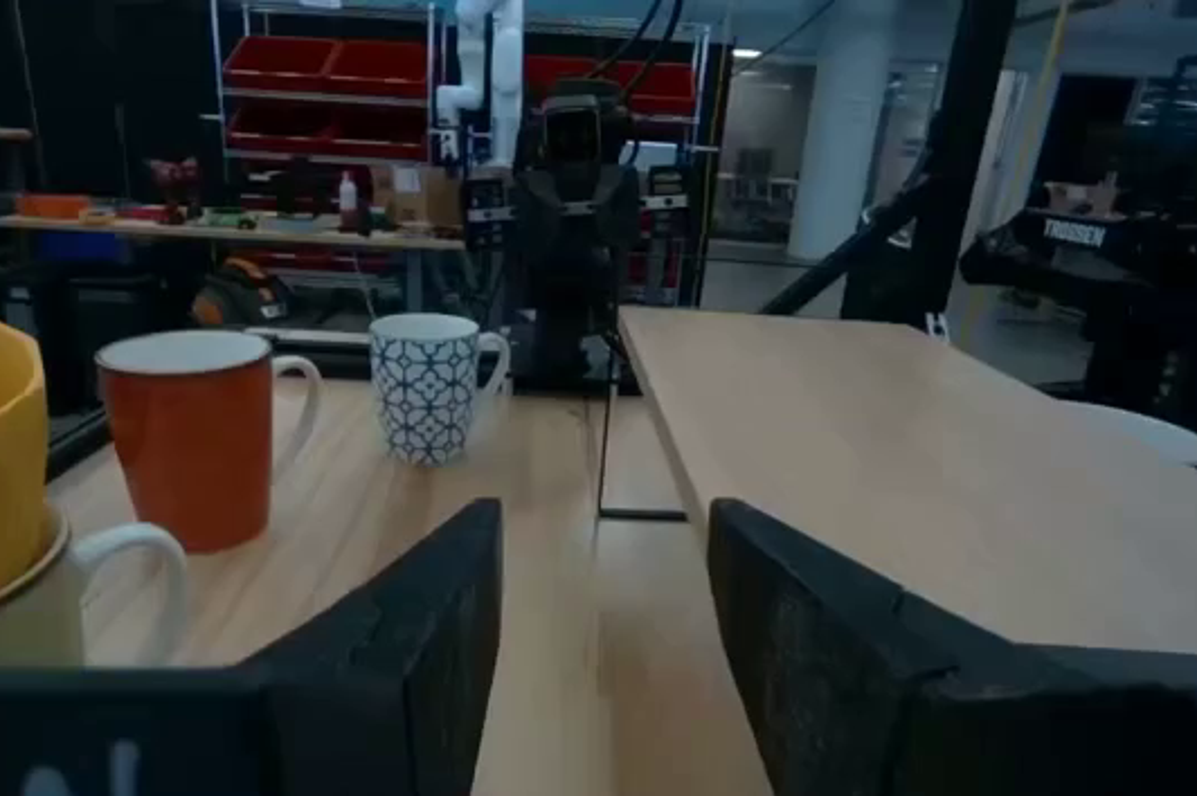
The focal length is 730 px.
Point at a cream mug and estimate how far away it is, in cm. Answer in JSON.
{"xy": [19, 628], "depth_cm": 21.9}
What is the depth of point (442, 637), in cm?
6.7
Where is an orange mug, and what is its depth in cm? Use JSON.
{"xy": [183, 378], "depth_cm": 39.6}
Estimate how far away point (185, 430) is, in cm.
40.8
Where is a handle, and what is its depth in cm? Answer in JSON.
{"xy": [138, 536], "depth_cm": 28.6}
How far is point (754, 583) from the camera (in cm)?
8.9
